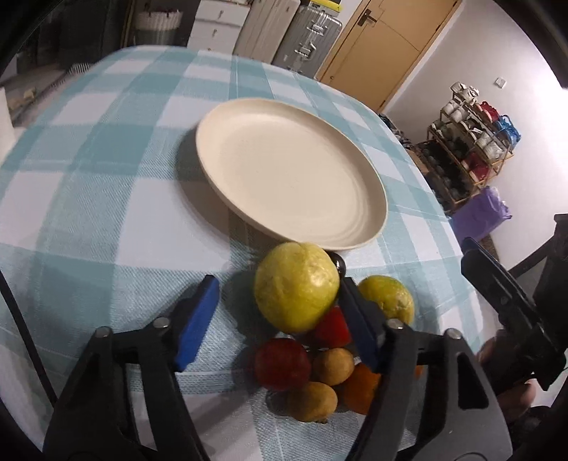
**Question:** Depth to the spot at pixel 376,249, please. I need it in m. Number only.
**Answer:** 0.204

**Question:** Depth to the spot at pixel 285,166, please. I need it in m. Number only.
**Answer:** 0.209

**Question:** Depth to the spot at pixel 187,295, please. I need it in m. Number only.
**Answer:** 0.116

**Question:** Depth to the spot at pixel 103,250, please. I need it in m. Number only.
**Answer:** 0.105

